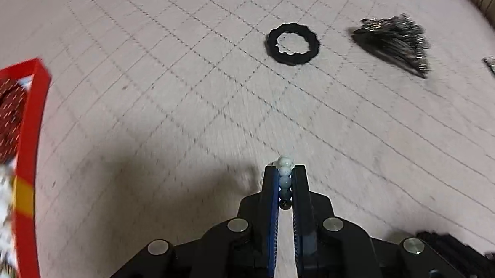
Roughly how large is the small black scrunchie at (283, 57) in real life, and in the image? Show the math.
True size: about 5.8 cm
Edge pixels: (266, 44), (319, 44)
Size in the image = 319 - 266 = 53 px
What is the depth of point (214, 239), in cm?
7.1
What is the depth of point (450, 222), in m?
0.190
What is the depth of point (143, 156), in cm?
18.0
